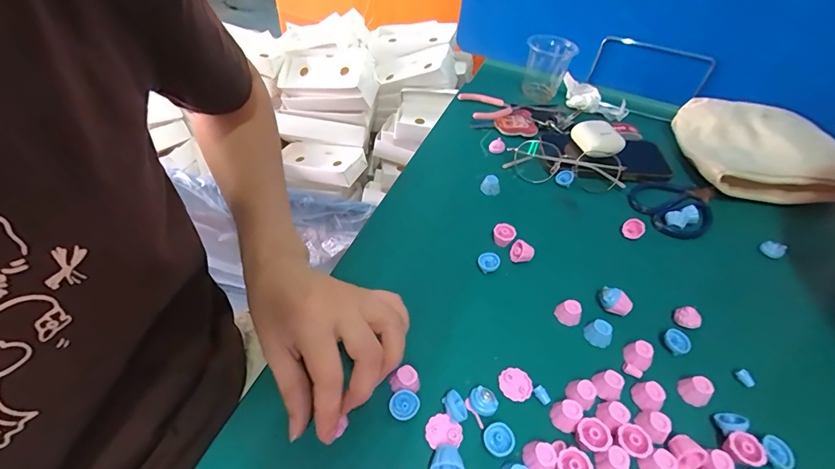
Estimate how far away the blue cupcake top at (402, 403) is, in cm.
26.6
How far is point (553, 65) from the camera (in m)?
0.545
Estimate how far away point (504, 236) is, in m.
0.370
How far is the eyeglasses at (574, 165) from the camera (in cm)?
45.8
